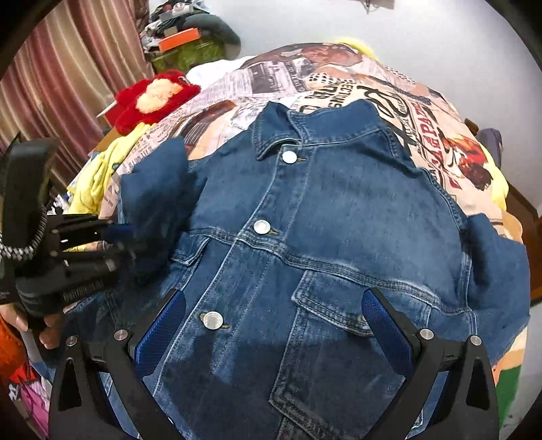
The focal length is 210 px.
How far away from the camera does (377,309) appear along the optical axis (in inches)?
3.63

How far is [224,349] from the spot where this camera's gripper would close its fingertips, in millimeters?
67

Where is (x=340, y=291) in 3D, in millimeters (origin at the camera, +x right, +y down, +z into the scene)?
(59, 55, 166)

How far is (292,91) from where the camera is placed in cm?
44.5

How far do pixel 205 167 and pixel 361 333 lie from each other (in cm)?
29.6

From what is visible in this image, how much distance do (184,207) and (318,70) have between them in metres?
0.522

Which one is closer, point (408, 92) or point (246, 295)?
point (246, 295)

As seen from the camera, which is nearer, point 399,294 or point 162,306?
point 162,306

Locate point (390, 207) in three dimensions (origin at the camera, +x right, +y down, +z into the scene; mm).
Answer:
(129, -23, 201)

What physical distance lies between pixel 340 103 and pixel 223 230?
27.4 cm

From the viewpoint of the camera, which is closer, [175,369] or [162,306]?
[162,306]

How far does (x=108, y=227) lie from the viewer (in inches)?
6.00

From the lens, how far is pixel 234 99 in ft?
1.293

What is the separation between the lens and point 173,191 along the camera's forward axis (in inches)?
8.32

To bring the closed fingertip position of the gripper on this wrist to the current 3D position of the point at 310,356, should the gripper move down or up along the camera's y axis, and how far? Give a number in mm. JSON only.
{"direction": "down", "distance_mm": 59}

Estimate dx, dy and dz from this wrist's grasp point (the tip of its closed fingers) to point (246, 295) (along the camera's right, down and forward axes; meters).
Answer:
(-0.023, 0.022, 0.043)

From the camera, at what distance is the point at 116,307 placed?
0.179 meters

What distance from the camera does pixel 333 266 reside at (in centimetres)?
18.3

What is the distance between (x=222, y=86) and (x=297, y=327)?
0.614 meters

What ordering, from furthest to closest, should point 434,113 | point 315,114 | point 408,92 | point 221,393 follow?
point 408,92 → point 434,113 → point 315,114 → point 221,393

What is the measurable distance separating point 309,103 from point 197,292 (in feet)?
1.083

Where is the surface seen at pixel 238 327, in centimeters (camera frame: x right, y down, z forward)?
(-2.7, 7.9, 15.2)

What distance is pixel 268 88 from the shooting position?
1.515 feet

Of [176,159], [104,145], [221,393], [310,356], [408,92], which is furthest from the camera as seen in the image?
[104,145]

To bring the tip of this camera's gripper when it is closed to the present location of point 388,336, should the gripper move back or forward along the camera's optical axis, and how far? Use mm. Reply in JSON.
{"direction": "back", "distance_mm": 53}

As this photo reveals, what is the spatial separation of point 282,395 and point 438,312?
16.6 cm

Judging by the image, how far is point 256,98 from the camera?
15.83 inches
